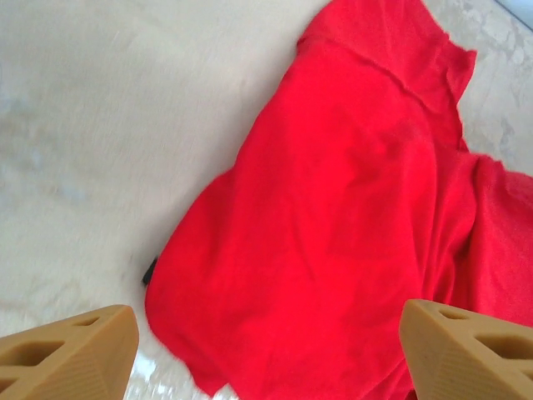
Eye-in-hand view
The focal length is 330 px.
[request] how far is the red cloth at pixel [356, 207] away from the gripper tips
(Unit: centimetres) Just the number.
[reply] 15.5
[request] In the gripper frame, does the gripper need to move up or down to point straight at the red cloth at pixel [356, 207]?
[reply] down
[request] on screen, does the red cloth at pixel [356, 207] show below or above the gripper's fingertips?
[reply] above
